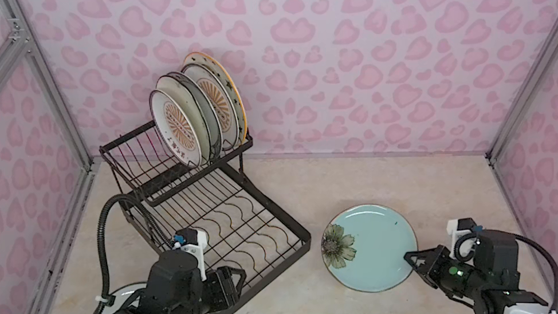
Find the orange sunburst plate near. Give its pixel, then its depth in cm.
(169, 125), 94.9 cm
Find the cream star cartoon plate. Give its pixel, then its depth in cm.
(191, 59), 90.2 cm
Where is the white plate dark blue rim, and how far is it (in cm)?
(205, 103), 82.8 cm
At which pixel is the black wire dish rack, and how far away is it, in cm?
(239, 226), 105.3 cm
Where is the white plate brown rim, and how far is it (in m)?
(180, 98), 0.868 m
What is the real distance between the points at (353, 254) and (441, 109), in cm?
50.9
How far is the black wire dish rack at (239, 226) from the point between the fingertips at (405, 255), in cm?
39.4
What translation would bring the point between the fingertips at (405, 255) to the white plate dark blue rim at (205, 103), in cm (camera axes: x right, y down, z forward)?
-40.4, -30.2, -5.6
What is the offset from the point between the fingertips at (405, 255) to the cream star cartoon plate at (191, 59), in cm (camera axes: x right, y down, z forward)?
-44.5, -41.1, 1.8
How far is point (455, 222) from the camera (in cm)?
83.8
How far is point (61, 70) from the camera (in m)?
1.05
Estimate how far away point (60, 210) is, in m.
1.15
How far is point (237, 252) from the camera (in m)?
1.01
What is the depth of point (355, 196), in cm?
114.5
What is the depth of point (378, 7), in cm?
94.2
